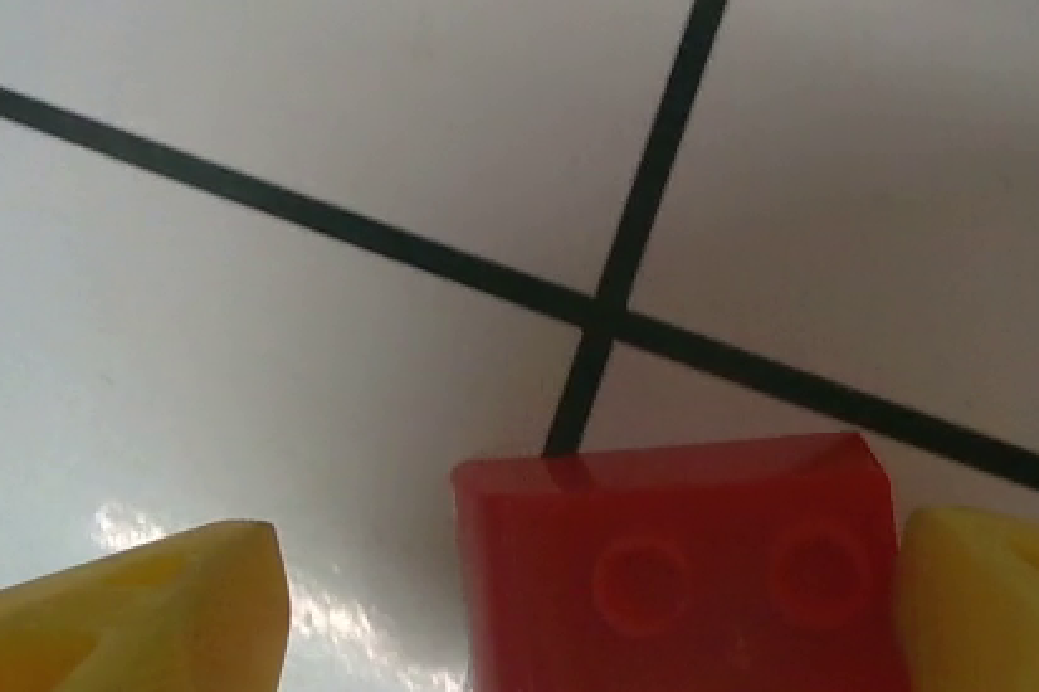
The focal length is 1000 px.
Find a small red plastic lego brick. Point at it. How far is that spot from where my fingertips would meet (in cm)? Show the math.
Where the fingertips would meet: pixel (589, 568), depth ~ 9.3 cm
Small red plastic lego brick: pixel (683, 605), depth ~ 9.3 cm
Forward = object depth - fingertip depth = 9.3 - 9.3 = 0.0 cm
Right of the fingertips ~ 0.9 cm
Down from the fingertips ~ 0.4 cm
Distance = sqrt(forward**2 + right**2 + down**2) = sqrt(0.0**2 + 0.9**2 + 0.4**2) = 1.0 cm
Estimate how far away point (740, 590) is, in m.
0.093
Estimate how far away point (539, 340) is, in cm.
11.8
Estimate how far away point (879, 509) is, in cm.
9.3
